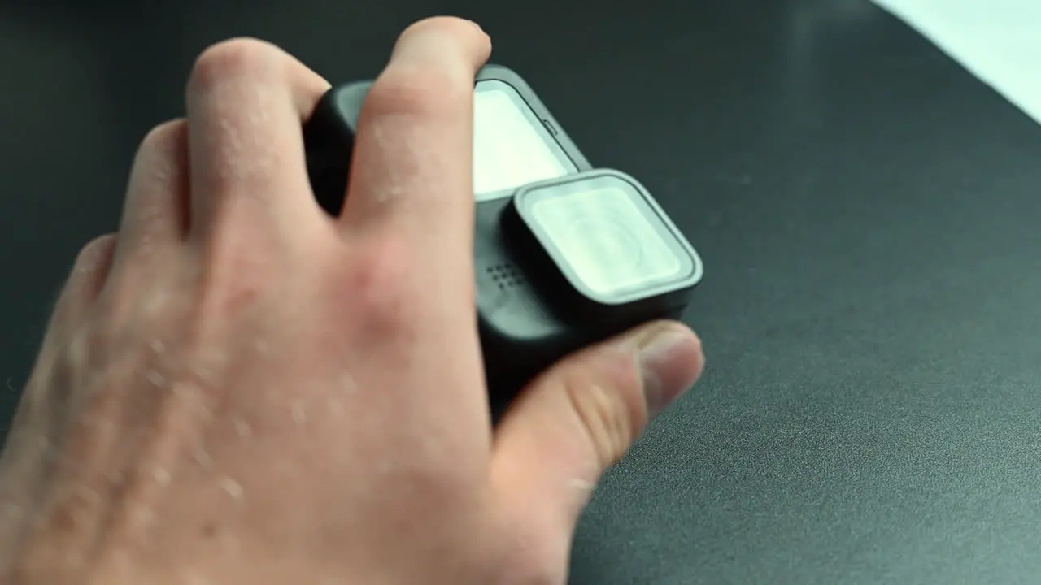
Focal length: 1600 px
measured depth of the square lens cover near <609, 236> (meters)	0.255
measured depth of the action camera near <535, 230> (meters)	0.251
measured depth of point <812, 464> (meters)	0.293
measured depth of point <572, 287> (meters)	0.244
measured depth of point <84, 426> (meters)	0.228
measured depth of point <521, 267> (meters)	0.251
